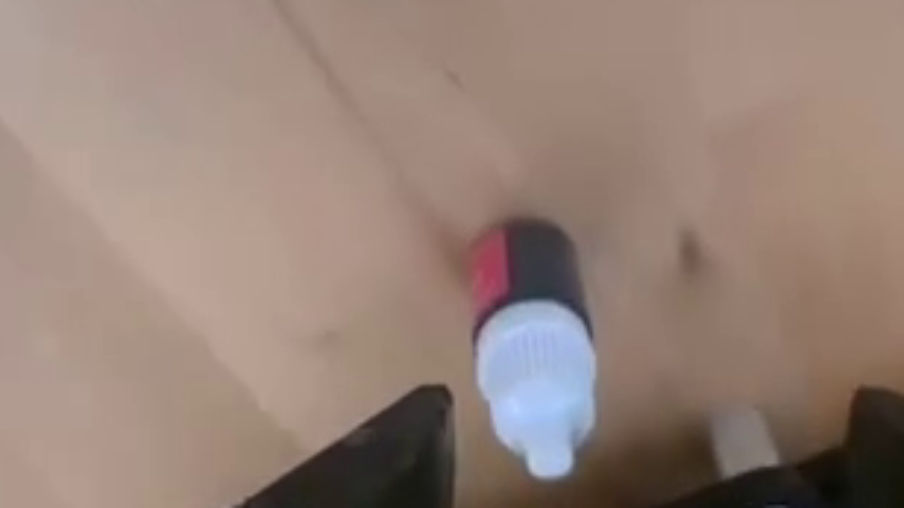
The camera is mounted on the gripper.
Query: depth of the white cap at 538,368
Result: 13.0 cm.
Query: Hey, how wide's the white cap at 538,368?
Result: 1.5 cm.
